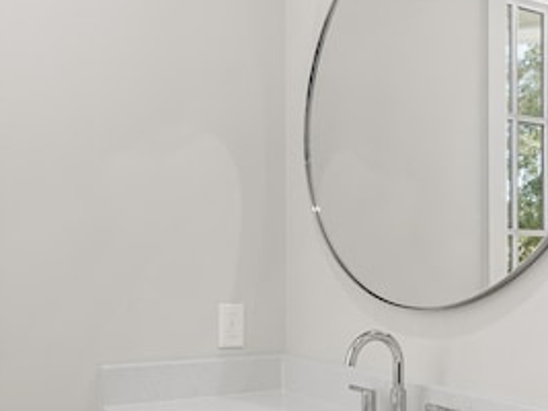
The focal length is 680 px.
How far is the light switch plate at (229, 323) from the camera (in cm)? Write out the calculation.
Edge pixels: (230, 302), (230, 349)
Actual size: about 13.4 cm
Apparent size = 349 - 302 = 47 px
Depth = focal length * actual size / apparent size = 680 * 13.4 / 47 = 193.9 cm
